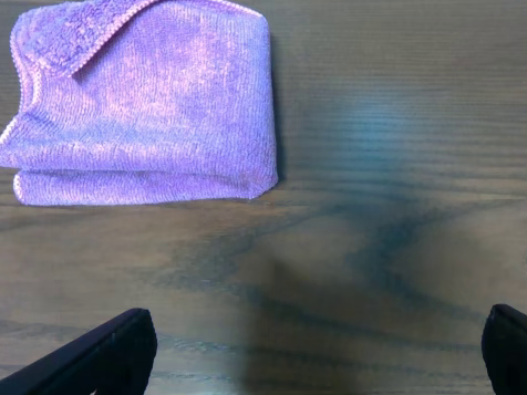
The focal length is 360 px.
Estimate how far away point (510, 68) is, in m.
0.255
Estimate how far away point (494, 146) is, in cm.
22.9
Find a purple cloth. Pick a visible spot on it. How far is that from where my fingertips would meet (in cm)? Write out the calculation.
Where the fingertips would meet: pixel (309, 324), depth ~ 9.5 cm
Purple cloth: pixel (138, 128), depth ~ 19.7 cm
Ahead = object depth - fingertip depth = 19.7 - 9.5 = 10.2 cm
Right of the fingertips ~ -9.5 cm
Down from the fingertips ~ -7.1 cm
Straight-line distance = sqrt(ahead**2 + right**2 + down**2) = sqrt(10.2**2 + (-9.5)**2 + (-7.1)**2) = 15.6 cm
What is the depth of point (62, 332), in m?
0.186
